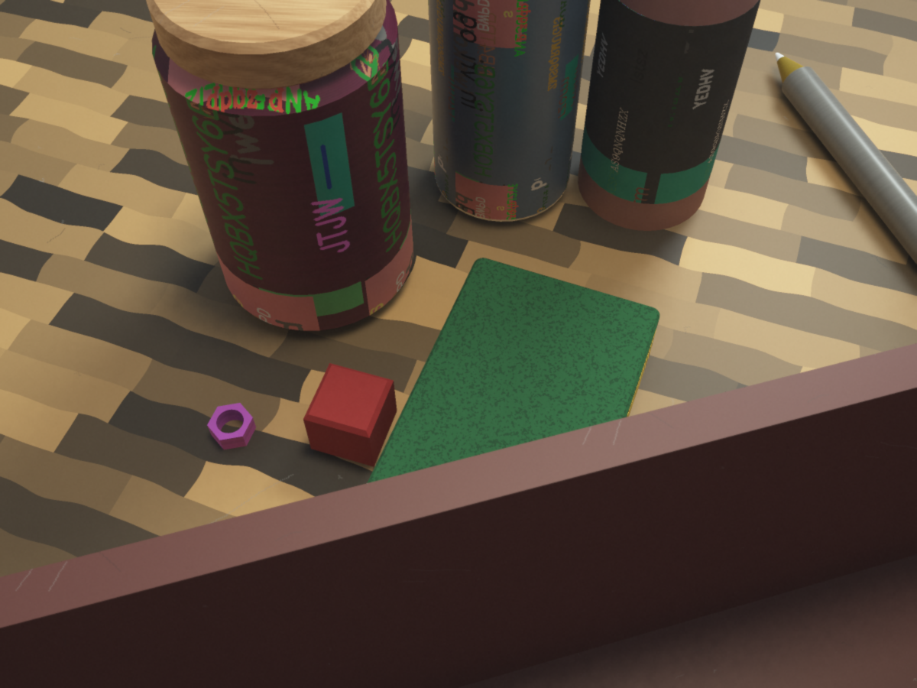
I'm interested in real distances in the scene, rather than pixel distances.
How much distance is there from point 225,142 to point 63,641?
0.144 m

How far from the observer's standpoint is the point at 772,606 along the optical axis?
0.957 ft

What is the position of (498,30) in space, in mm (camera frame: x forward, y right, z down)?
(304, 12, -96)

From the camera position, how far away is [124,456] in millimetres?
325

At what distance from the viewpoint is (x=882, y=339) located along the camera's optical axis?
34.9 centimetres

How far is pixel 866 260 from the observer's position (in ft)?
1.210

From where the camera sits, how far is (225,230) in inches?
12.34

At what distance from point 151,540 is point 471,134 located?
20.5 cm

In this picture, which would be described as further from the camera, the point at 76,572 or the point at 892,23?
the point at 892,23

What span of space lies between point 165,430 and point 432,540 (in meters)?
0.167

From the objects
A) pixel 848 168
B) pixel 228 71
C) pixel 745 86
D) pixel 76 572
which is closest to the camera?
pixel 76 572

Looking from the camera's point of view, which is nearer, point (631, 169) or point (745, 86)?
point (631, 169)

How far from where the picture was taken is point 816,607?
29.1 centimetres

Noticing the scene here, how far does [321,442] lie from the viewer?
1.043ft

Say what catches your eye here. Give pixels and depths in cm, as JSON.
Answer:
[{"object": "cube", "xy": [351, 414], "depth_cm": 30.8}]

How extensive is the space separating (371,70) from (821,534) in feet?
0.565

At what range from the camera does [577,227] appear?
37.9 cm

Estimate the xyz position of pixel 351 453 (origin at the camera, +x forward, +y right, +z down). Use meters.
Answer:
(0.318, -0.034, 0.035)
